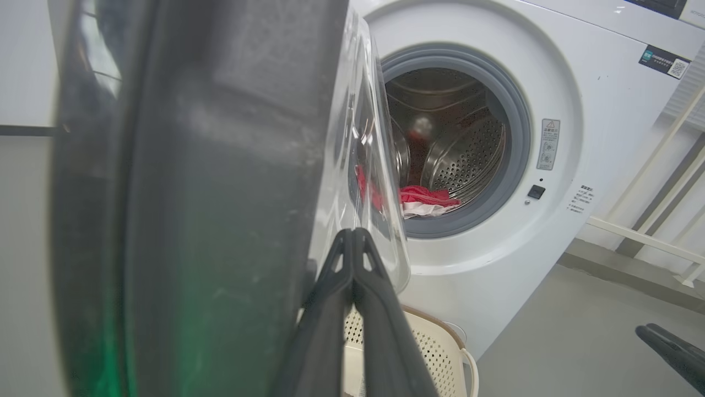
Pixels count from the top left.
- Is it more than 60 centimetres from the camera to the point at (548,113)? (Y/N)
- N.
- Which of the point at (509,215) or the point at (601,366) is the shorter distance from the camera? Answer in a sentence.
- Of the point at (601,366) and the point at (509,215), the one nearer the lens is the point at (509,215).
- Along the viewing direction, how far away is the point at (499,182)? (Unit: centimeters) A rough figure will do. Answer in a sentence.
- Judging by eye, the point at (499,182) is 49 centimetres from the camera.
- does the point at (462,52) sit further than 30 centimetres away from the lens
(Y/N)
- Y.
- Which has the larger depth value, the point at (622,127) or the point at (520,381)? Answer in a sentence.
- Between the point at (622,127) and the point at (520,381), the one lying at greater depth is the point at (520,381).
- How far are the point at (509,215) and the point at (622,127) from each other? (Unit: centimeters) A rough figure will do. Answer in a sentence.
- Measured point to point, the point at (509,215) and the point at (622,127) are 21 centimetres apart.
